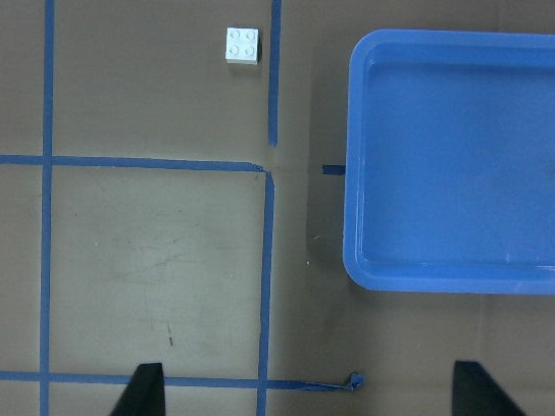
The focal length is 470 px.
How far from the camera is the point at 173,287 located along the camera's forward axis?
1.716ft

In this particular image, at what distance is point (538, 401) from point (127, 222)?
49.9 centimetres

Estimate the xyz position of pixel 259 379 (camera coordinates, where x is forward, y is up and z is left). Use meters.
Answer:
(0.530, -0.191, 0.020)

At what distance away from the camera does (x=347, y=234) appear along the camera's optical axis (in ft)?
1.59

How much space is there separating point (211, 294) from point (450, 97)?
0.34 metres

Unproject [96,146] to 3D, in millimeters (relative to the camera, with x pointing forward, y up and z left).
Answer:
(512, 67, 197)

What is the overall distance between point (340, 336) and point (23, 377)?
356 mm

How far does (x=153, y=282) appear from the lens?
20.58 inches

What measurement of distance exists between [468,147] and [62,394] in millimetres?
525

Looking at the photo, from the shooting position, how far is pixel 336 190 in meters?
0.52

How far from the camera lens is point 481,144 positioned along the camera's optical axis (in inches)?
20.08

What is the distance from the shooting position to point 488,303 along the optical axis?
52.5 centimetres

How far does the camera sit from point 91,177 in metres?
0.51

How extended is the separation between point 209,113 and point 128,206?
0.444ft

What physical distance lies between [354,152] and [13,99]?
37.1cm

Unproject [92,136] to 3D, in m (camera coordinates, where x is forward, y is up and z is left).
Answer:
(0.511, 0.078, 0.202)

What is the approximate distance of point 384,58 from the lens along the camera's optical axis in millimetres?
498

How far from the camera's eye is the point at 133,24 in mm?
503
